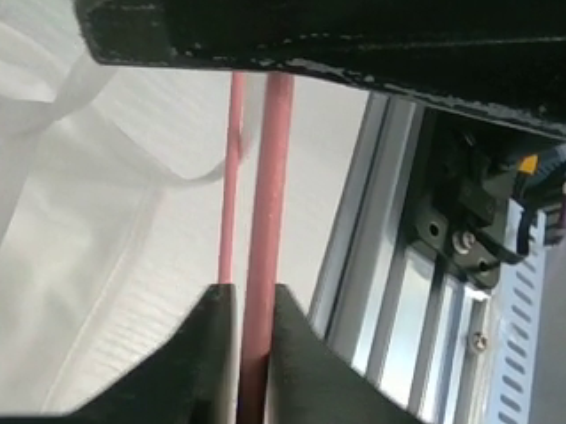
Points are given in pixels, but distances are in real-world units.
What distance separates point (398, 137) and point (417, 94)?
293 mm

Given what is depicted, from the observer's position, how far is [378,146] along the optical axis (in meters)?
0.372

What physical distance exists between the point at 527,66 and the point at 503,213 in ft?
1.078

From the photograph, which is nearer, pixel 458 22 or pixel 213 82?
pixel 458 22

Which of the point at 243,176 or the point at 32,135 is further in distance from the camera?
the point at 243,176

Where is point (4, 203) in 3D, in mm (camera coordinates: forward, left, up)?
(234, 97, 3)

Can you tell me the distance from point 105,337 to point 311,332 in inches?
5.93

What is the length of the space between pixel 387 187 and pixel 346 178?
2.6cm

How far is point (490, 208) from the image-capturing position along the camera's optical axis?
0.390 metres

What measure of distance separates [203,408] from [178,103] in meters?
0.223

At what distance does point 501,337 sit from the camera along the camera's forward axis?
15.29 inches

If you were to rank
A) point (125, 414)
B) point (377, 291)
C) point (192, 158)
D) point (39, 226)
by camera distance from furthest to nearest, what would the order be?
point (377, 291)
point (192, 158)
point (39, 226)
point (125, 414)

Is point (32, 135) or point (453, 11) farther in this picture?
point (32, 135)

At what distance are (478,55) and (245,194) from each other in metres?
0.218

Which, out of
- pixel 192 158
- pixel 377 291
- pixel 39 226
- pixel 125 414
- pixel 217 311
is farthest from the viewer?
pixel 377 291

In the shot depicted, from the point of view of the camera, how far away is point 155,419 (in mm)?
79

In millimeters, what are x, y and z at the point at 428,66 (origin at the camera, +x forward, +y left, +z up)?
(90, -18, 19)

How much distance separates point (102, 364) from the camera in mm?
244

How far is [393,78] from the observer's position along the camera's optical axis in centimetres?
9.0

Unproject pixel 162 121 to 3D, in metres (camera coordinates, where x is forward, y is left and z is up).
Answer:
(0.289, 0.051, 0.038)

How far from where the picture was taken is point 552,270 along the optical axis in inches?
17.28

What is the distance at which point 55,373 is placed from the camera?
0.763 feet

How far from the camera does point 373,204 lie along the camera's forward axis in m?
0.357
